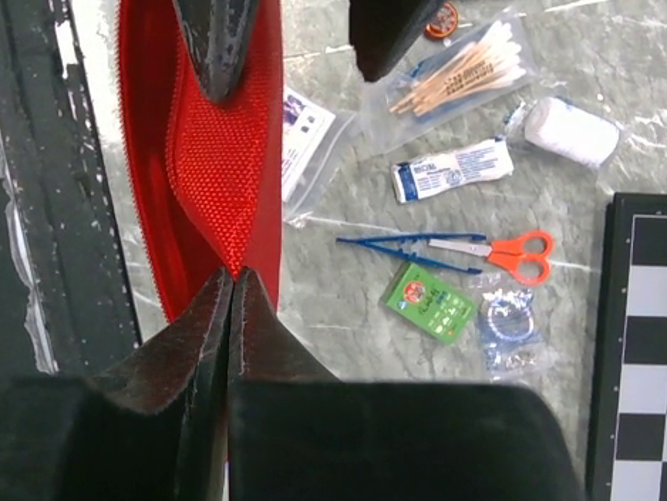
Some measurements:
Compared to 1.7 centimetres, is the white gauze roll wider? Write 1 for yes and 0 for no.
1
The small green box width (centimetres)? Tell me briefly.
About 3.6 centimetres across.
Whats the length of the white gauze roll
I need it in centimetres. Tell me briefly.
close to 5.8 centimetres
Determine the distance from the blue plastic tweezers @ (373, 242) to the small green box @ (435, 306). I need it in centimetres. Tell me briefly.
Approximately 6.2 centimetres.
How far does the orange-handled scissors @ (515, 255) sit from the white gauze roll @ (562, 128) (centimetres)? Tell me briefly.
About 9.4 centimetres.
